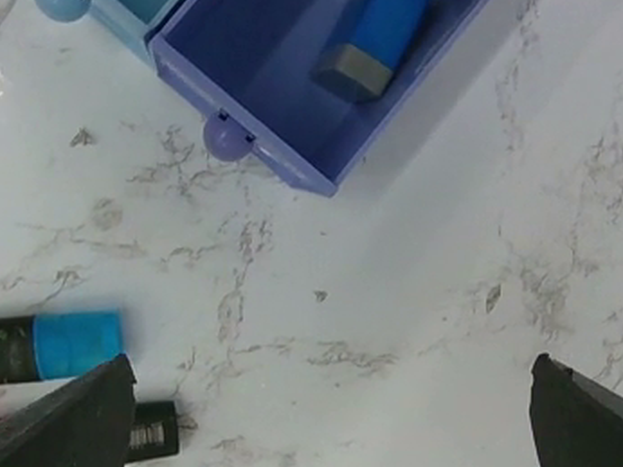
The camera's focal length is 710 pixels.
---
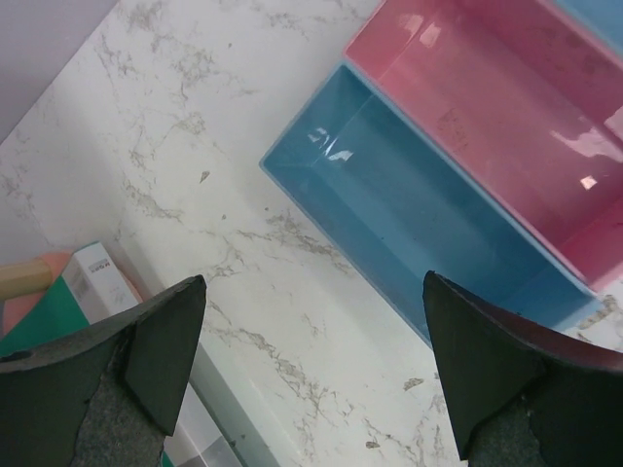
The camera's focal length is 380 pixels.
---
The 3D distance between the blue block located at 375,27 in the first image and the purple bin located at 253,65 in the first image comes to 2.4 inches.
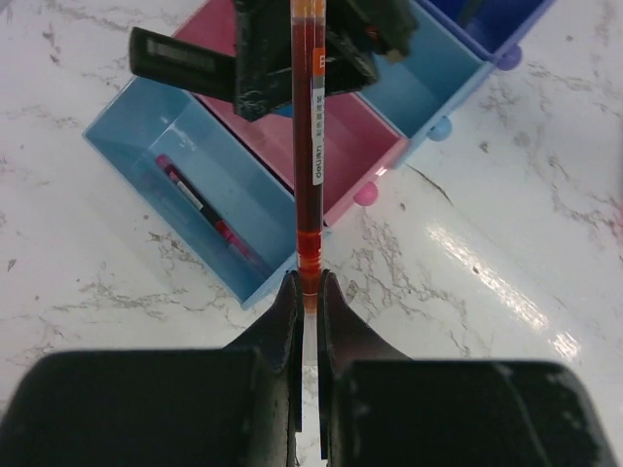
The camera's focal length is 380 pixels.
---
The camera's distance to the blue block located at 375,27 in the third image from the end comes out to 10.2 inches.
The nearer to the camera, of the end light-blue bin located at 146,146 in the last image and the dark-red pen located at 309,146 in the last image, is the dark-red pen.
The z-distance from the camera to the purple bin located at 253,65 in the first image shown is 11.7 inches.
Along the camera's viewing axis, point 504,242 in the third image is 12.3 inches out.
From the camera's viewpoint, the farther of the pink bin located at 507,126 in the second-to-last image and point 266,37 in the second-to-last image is point 266,37 in the second-to-last image.
